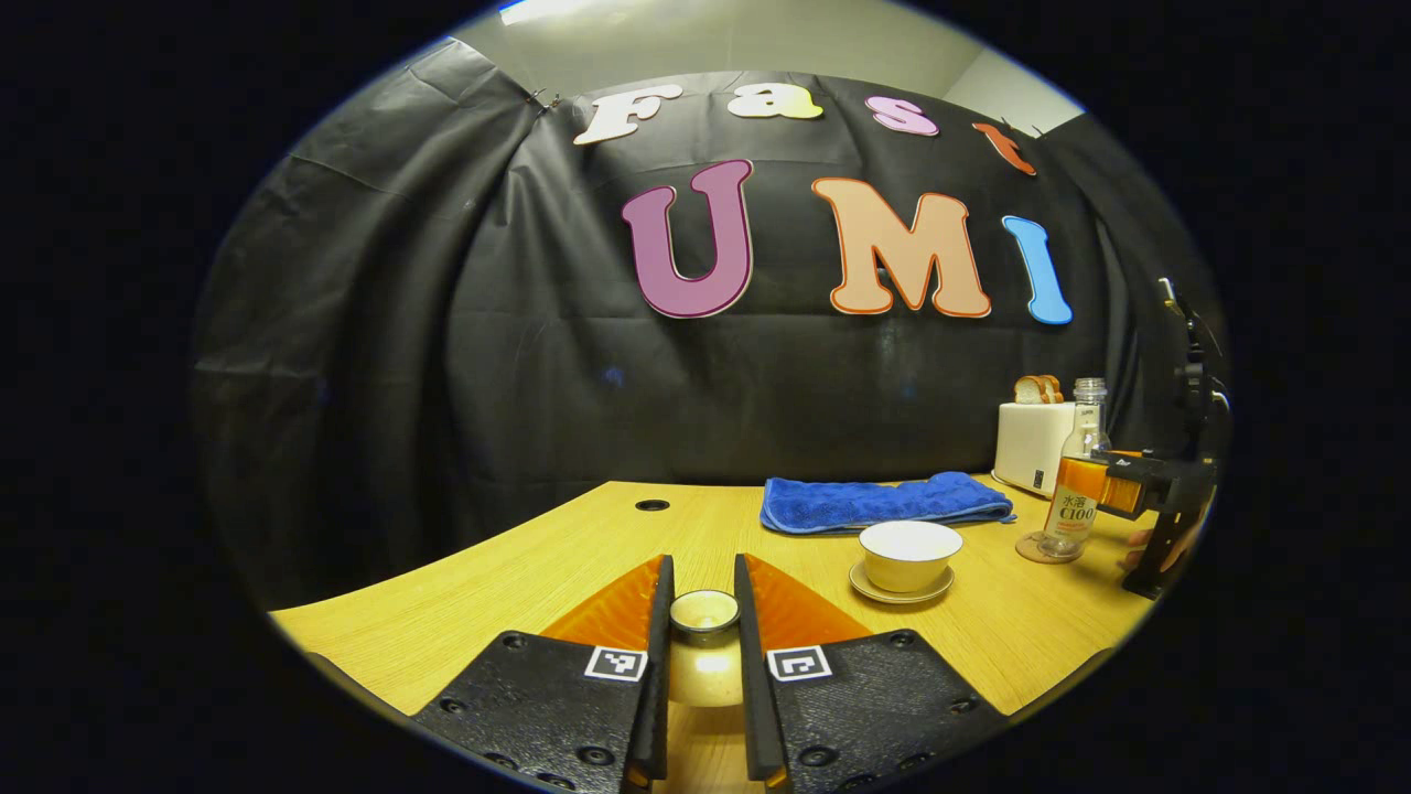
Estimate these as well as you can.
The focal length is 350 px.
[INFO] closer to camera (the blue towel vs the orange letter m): The blue towel.
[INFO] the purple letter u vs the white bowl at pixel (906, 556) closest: The white bowl.
